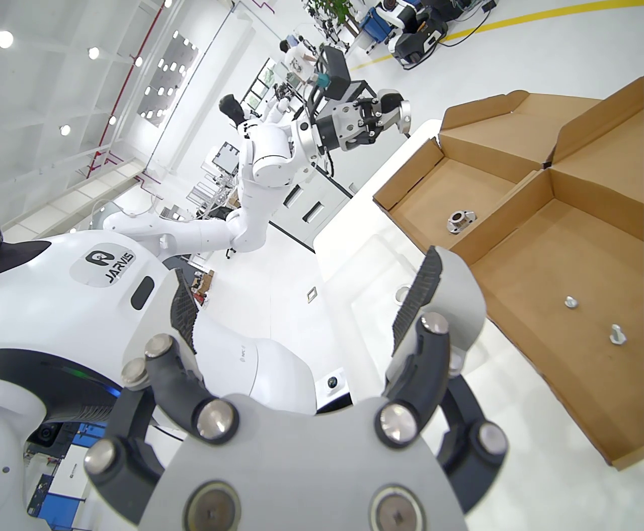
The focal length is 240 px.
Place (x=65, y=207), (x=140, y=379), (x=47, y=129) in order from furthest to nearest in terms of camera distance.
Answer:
(x=65, y=207) → (x=47, y=129) → (x=140, y=379)

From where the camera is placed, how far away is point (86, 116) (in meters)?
4.139

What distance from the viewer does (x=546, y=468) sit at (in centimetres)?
22.9

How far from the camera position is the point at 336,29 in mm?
4042

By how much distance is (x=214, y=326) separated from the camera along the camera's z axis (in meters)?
0.503

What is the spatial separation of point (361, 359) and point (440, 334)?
0.467 m

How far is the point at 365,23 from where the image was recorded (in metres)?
3.699

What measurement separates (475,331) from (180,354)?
9.6 cm

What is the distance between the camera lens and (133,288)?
0.361 m

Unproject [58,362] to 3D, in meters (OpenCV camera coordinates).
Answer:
(-0.295, 0.128, 0.266)

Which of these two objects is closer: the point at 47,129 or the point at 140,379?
the point at 140,379

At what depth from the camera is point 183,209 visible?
5679 mm

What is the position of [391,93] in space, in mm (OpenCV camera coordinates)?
(135, -267, 388)

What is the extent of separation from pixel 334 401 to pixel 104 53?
19.258 ft

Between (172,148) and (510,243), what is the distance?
19.981 ft

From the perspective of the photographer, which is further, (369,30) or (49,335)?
(369,30)

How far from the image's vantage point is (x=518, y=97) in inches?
22.59

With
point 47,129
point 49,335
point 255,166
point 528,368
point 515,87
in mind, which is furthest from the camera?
point 47,129

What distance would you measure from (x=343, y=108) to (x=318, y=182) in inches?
25.07

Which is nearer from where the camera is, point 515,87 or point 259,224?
point 259,224

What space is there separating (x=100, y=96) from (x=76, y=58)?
37.41 inches

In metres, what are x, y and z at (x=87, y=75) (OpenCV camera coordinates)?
(-3.622, -2.927, 3.642)

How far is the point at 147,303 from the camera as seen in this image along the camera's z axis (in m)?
0.379
